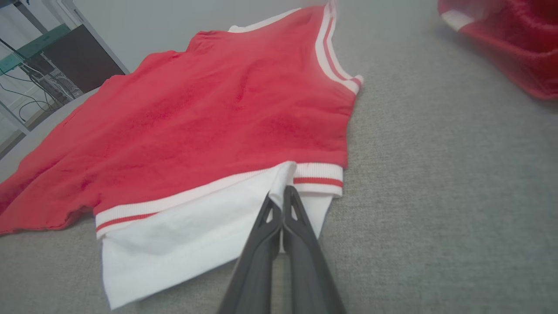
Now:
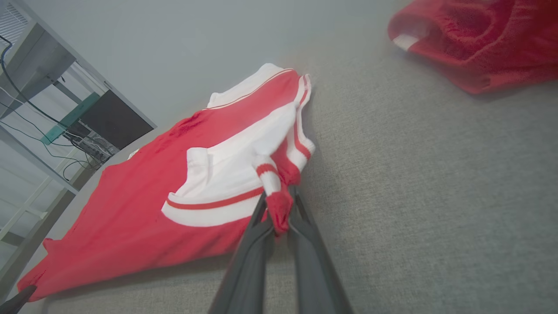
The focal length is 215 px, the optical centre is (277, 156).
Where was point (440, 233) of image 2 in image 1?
[490, 271]
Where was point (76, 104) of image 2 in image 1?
[40, 33]
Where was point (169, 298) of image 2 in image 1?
hidden
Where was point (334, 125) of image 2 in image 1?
[356, 106]
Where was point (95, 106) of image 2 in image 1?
[63, 40]
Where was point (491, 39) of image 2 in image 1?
out of view
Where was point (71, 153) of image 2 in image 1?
[31, 91]
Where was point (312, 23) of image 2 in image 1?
out of view
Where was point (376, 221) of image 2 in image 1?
[406, 240]
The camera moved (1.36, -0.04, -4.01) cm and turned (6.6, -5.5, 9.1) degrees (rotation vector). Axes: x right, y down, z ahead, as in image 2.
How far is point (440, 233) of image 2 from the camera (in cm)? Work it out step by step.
Match in image 1: (490, 271)
Lens distortion: too large to triangulate
Depth by eye: about 10.4 cm
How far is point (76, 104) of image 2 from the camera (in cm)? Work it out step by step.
Match in image 1: (40, 33)
Lens distortion: too large to triangulate
Depth by eye: about 119.0 cm
